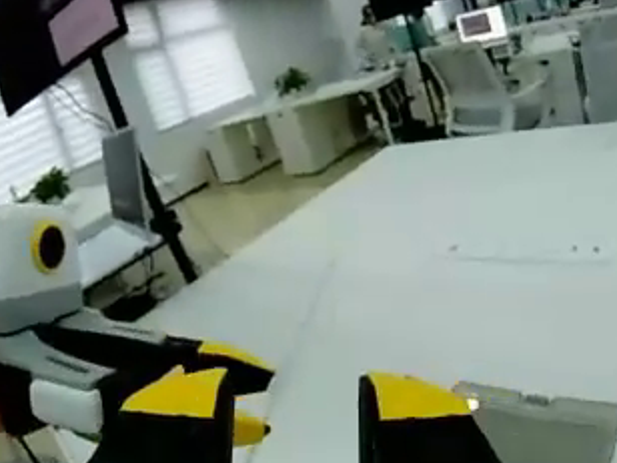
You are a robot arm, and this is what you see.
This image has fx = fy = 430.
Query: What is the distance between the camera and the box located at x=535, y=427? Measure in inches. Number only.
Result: 11.2
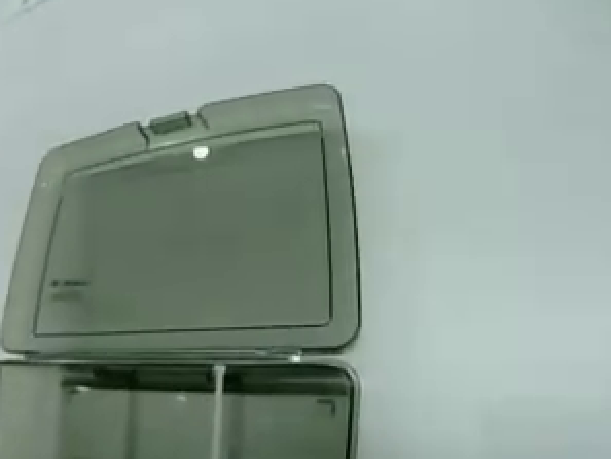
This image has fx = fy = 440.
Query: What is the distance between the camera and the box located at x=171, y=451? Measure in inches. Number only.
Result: 6.5
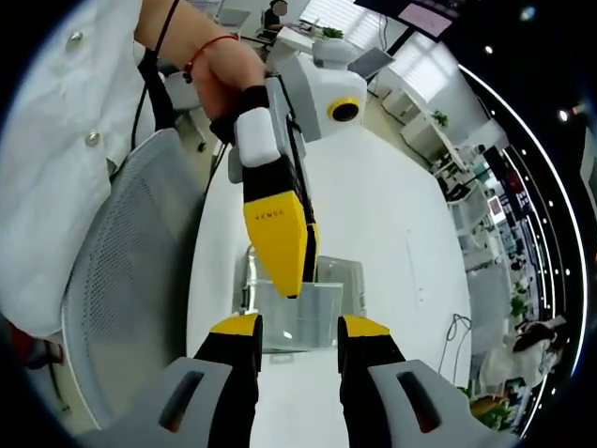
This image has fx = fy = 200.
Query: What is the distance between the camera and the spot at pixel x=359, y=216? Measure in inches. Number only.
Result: 19.2
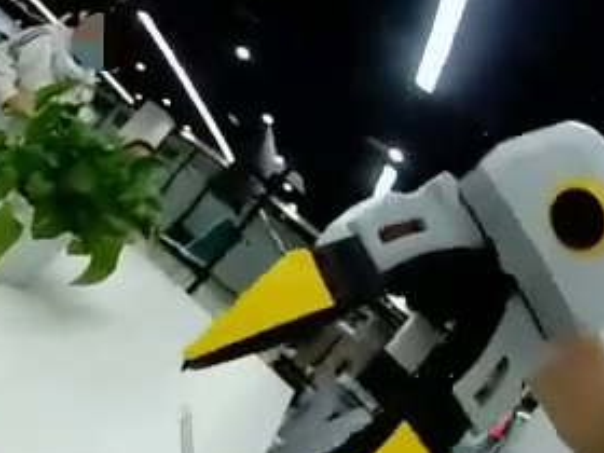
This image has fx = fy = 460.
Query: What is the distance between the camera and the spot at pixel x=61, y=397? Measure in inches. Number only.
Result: 17.1
